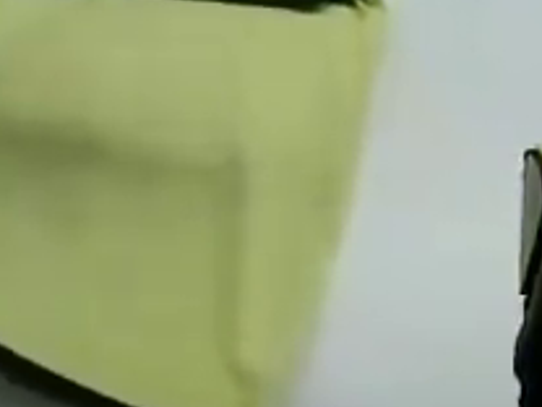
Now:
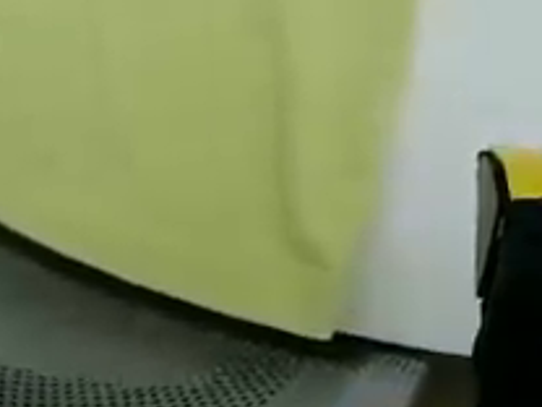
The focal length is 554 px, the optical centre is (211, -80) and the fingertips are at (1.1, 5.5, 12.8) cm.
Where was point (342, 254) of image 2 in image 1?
[275, 380]
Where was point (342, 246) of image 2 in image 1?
[275, 374]
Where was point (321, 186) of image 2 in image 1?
[261, 324]
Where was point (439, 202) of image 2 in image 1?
[363, 345]
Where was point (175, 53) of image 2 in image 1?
[140, 204]
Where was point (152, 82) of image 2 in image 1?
[117, 225]
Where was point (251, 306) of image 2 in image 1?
out of view
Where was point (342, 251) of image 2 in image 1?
[275, 378]
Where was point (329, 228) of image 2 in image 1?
[265, 359]
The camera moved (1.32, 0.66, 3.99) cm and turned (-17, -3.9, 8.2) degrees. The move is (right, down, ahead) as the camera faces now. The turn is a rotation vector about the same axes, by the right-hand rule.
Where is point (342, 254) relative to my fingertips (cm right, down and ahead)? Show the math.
Match in image 1: (275, 380)
Lens distortion: too large to triangulate
Estimated depth ≈ 13.8 cm
Right of the camera ≈ 3.9 cm
Down from the camera ≈ 9.8 cm
From the fingertips = (right, down, depth) - fingertips = (3.9, 9.8, 13.8) - (1.1, 5.5, 12.8) = (2.8, 4.3, 1.0) cm
Would closing now pinch that exact spot? no
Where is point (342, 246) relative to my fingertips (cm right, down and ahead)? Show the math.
Match in image 1: (275, 374)
Lens distortion: too large to triangulate
Estimated depth ≈ 14.0 cm
Right of the camera ≈ 3.9 cm
Down from the camera ≈ 9.7 cm
From the fingertips = (right, down, depth) - fingertips = (3.9, 9.7, 14.0) - (1.1, 5.5, 12.8) = (2.8, 4.2, 1.2) cm
Would closing now pinch that exact spot? no
